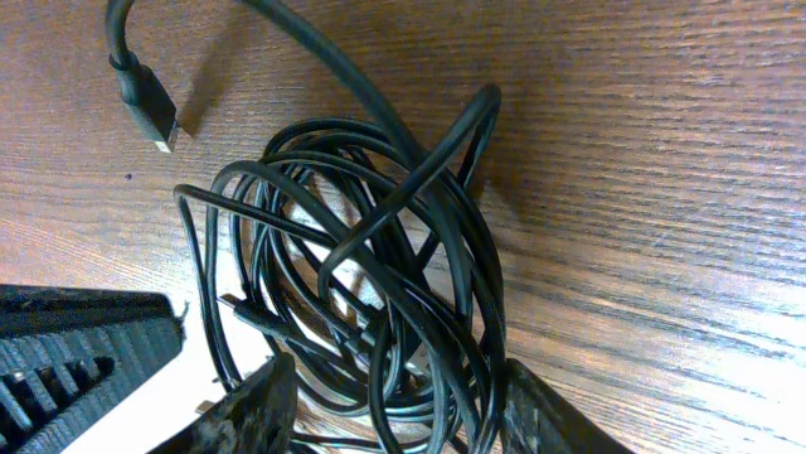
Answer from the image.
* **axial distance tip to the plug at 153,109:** 7.6 centimeters
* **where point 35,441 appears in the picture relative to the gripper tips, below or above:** below
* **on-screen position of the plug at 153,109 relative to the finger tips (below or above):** above
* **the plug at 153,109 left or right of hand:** left
